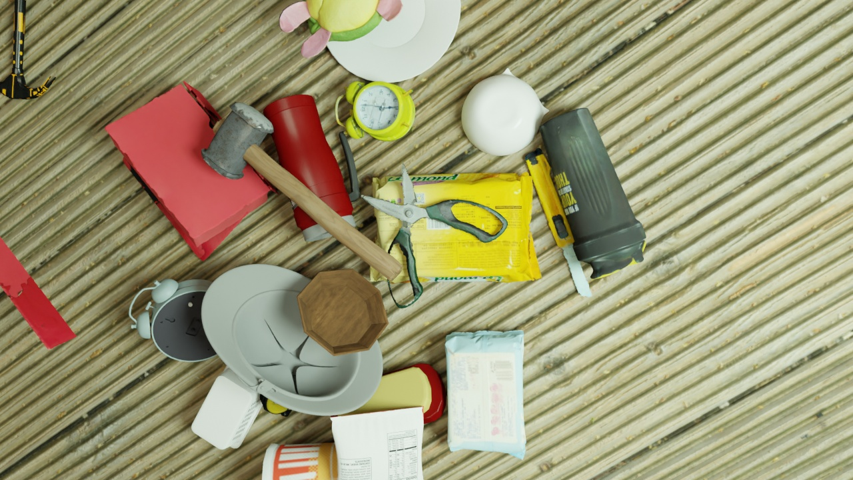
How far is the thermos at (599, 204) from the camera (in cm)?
82.9
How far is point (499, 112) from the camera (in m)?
0.831
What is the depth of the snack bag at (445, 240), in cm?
86.8
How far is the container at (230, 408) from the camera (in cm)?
94.6
